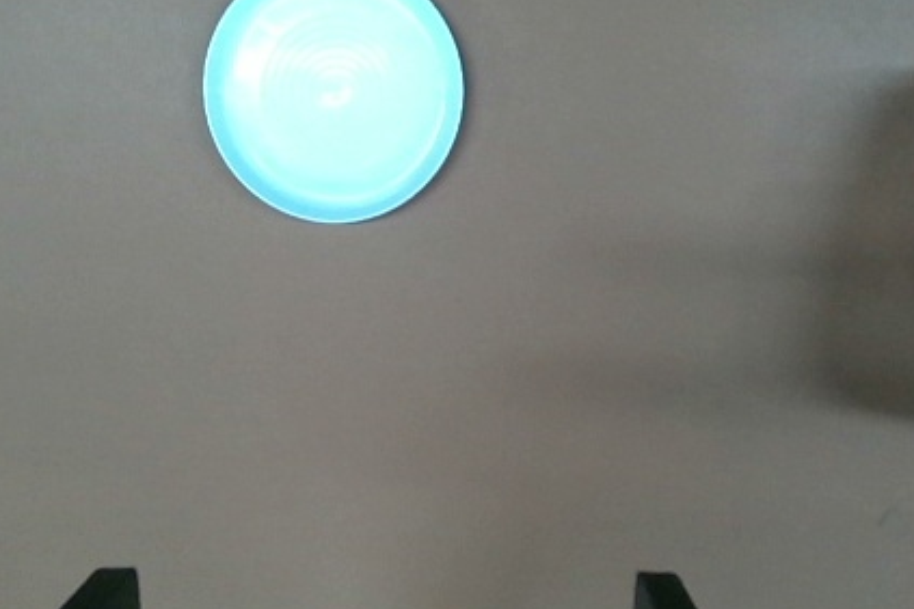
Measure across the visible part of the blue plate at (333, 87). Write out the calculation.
Real span ≈ 18.3 cm
Edges: (204, 88), (463, 88)
Span in the image = 463 − 204 = 259 px
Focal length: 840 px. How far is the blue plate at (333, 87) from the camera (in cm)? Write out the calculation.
Depth = focal length × real span ÷ span in the image = 840 × 18.3 ÷ 259 = 59.4 cm
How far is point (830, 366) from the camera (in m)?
0.631
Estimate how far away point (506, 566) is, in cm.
67.5
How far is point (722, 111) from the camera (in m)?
0.597
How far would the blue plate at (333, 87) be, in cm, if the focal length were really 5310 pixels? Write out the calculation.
Depth = focal length × real span ÷ span in the image = 5310 × 18.3 ÷ 259 = 375.2 cm
